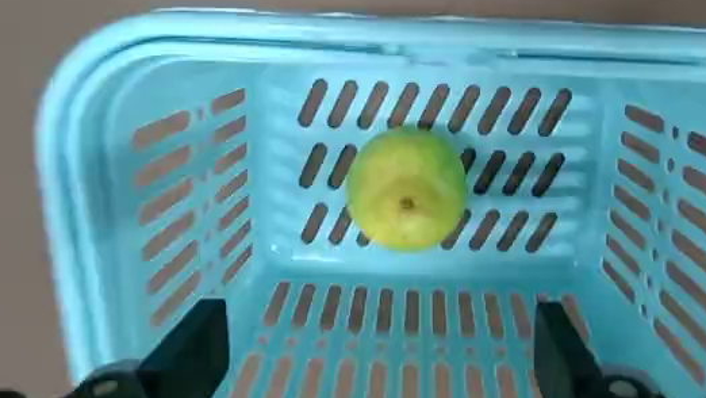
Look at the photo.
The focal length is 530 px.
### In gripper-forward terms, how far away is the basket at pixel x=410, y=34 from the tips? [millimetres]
48

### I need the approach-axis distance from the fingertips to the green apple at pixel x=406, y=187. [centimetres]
17.2

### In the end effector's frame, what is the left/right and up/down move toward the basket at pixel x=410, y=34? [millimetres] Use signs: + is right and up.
7, 83

